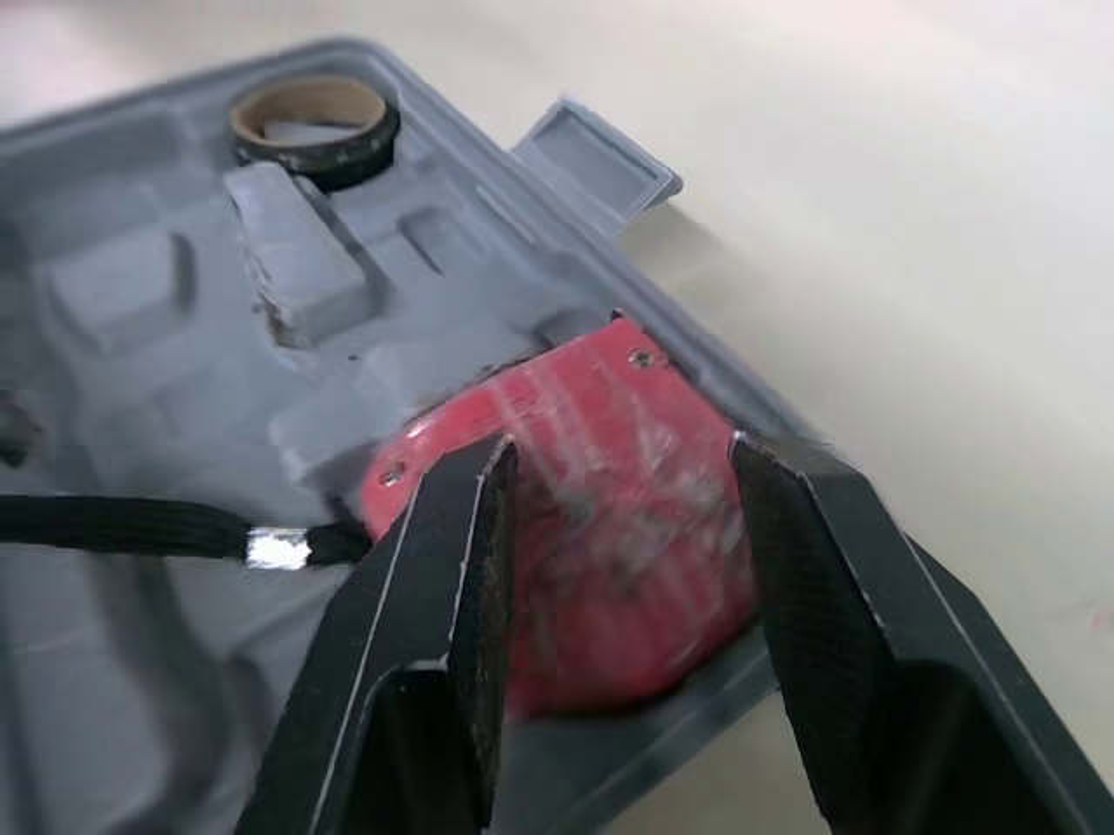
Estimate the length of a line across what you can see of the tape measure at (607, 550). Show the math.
True size: about 5.6 cm
Edge pixels: (475, 384), (697, 664)
Size in pixels = sqrt((697 - 475)^2 + (664 - 384)^2) = 357 px
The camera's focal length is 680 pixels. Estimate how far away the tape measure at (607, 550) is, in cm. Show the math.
Distance from the camera = focal length * true size / size in pixels = 680 * 5.6 / 357 = 10.7 cm
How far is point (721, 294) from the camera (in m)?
0.148
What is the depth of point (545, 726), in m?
0.089
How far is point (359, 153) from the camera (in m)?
0.163
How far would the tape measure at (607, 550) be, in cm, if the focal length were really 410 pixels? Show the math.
Distance from the camera = focal length * true size / size in pixels = 410 * 5.6 / 357 = 6.4 cm
